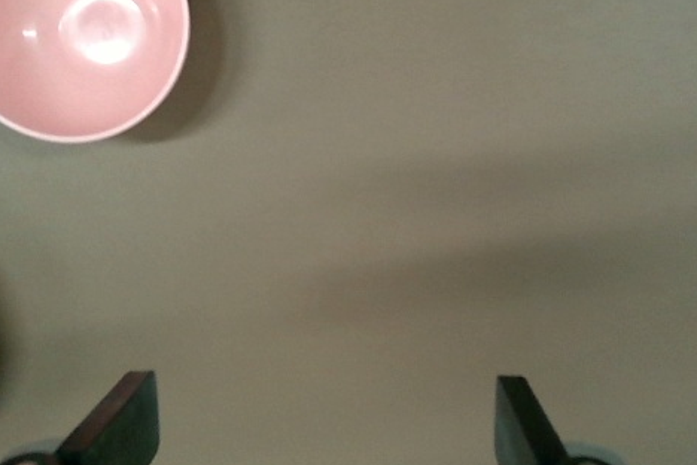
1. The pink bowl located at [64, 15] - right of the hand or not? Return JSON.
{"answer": false}
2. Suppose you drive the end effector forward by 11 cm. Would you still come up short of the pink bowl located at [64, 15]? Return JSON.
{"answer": true}
